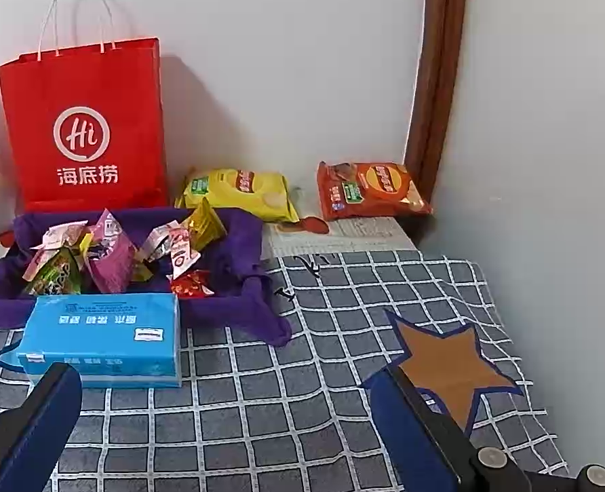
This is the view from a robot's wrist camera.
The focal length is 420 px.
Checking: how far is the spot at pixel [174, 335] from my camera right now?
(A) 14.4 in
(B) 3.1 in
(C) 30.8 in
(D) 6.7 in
(A) 14.4 in
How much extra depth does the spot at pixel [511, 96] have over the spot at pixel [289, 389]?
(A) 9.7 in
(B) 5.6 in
(B) 5.6 in
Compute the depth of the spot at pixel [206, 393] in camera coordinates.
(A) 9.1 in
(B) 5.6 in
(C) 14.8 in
(C) 14.8 in
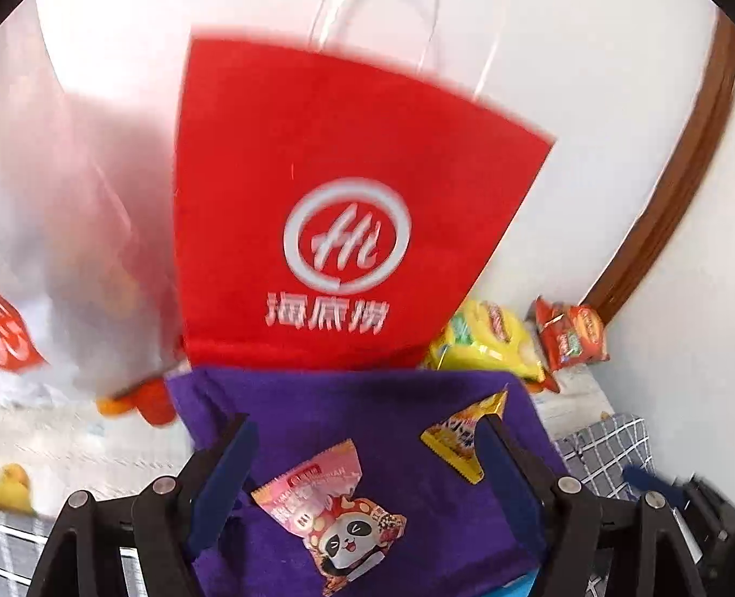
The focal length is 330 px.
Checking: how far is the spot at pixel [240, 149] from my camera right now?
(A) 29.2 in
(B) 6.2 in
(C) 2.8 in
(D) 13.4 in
(B) 6.2 in
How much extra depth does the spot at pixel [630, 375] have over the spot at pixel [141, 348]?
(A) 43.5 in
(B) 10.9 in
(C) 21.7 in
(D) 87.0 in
(B) 10.9 in
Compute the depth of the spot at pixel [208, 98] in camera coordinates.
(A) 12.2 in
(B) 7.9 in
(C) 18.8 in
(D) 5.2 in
(D) 5.2 in
